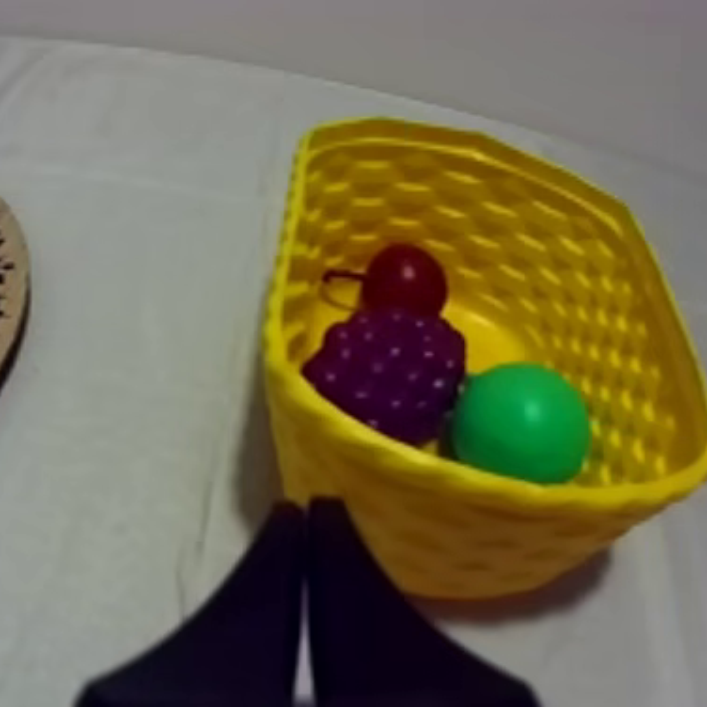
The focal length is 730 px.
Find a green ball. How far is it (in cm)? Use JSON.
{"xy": [521, 422], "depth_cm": 30.5}
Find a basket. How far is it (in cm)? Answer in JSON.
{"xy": [512, 516], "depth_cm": 22.1}
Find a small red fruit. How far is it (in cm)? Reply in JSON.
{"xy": [403, 277], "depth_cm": 37.2}
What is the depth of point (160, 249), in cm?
40.4
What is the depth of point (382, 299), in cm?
37.5
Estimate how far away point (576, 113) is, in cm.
61.6
